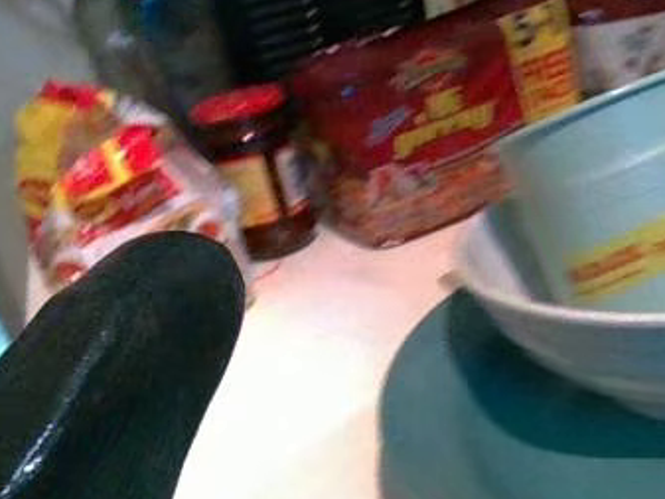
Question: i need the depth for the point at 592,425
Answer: Estimated at 275 mm.

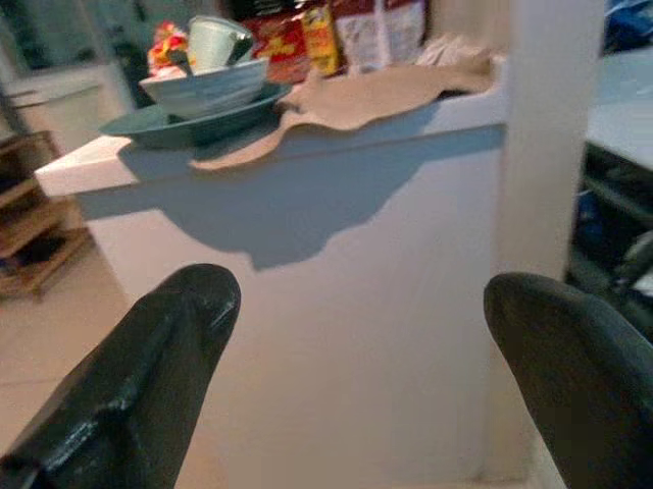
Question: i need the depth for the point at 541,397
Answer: Estimated at 82 mm.

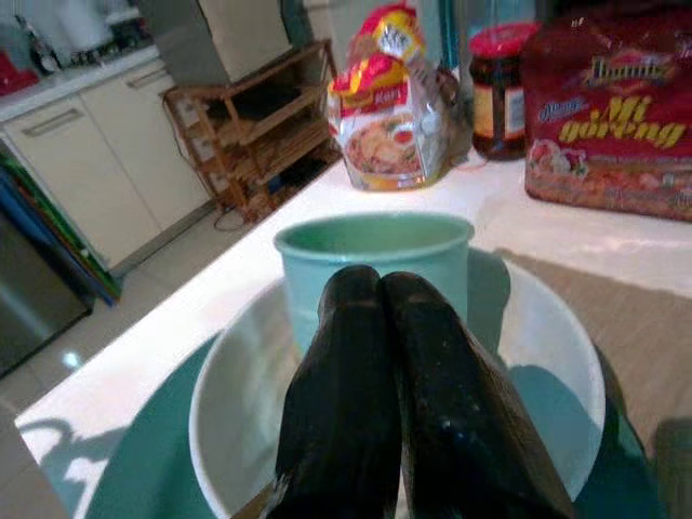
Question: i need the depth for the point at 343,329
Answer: Estimated at 68 mm.

